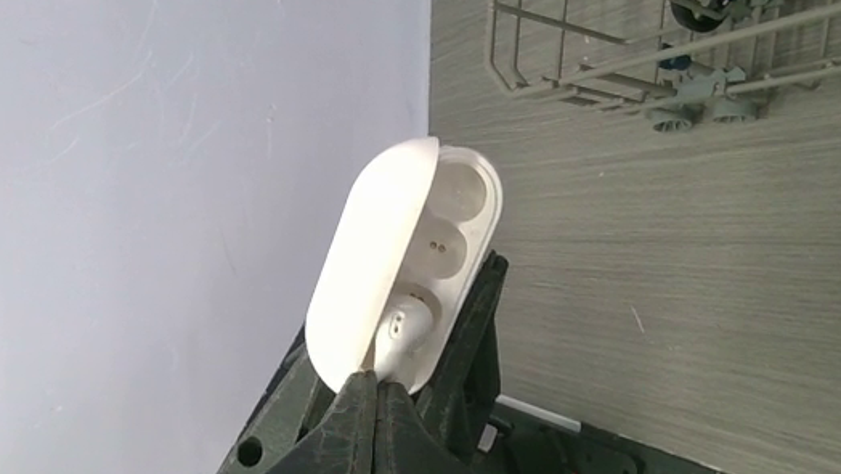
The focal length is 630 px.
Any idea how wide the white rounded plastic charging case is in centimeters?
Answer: 3.6 cm or so.
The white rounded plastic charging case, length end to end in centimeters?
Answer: Estimated 5.6 cm.
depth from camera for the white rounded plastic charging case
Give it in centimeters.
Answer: Its depth is about 15.7 cm.
